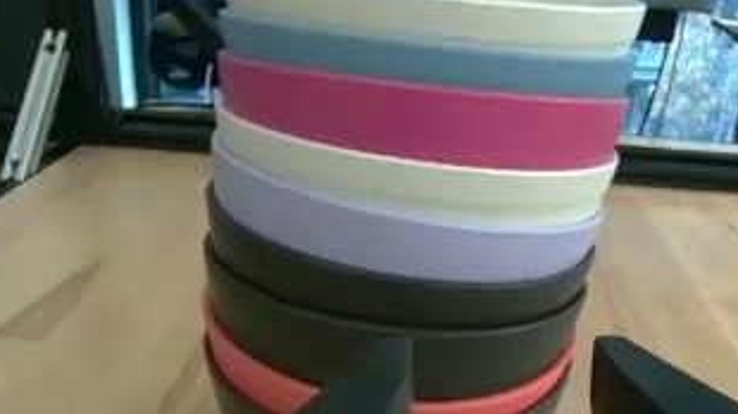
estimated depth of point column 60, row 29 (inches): 29.5
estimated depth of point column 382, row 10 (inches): 8.2
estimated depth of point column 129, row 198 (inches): 26.0
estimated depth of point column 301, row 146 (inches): 9.0
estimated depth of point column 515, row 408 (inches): 9.7
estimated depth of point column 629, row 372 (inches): 3.5
